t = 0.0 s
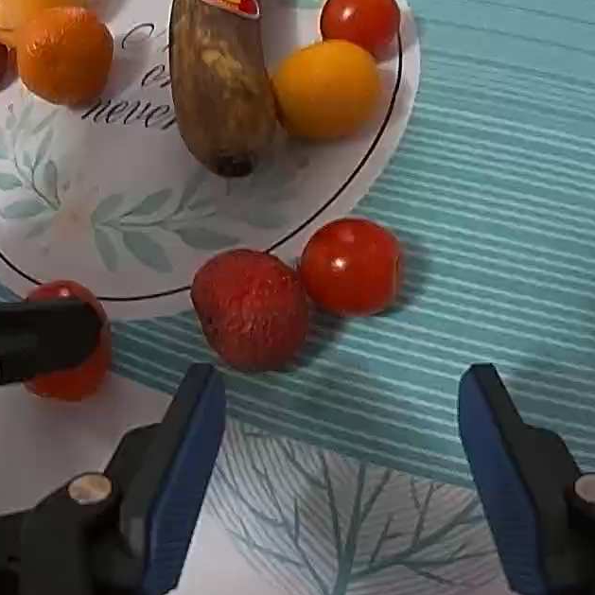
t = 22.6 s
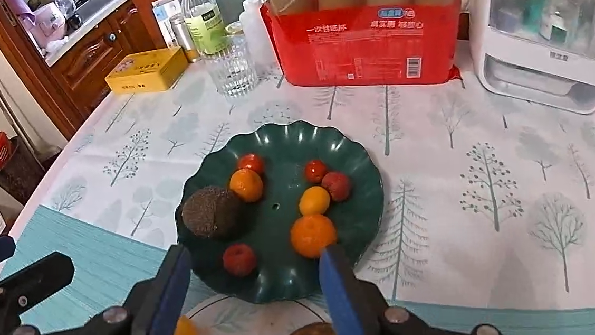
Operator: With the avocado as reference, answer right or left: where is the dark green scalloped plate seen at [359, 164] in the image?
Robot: Right.
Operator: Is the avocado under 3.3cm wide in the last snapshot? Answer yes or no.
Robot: No.
